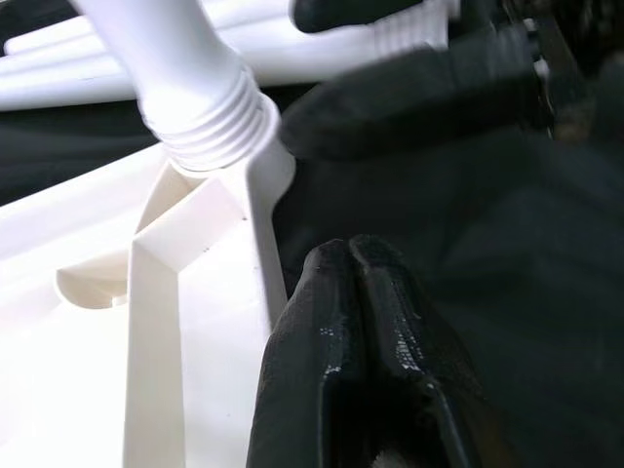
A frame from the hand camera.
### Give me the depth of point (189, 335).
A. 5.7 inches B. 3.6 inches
A. 5.7 inches

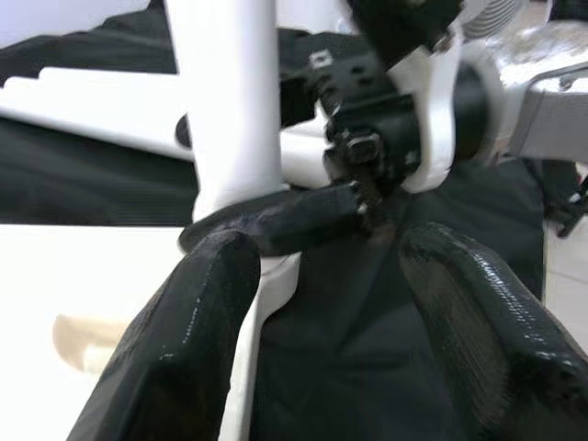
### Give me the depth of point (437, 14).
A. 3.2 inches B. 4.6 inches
B. 4.6 inches

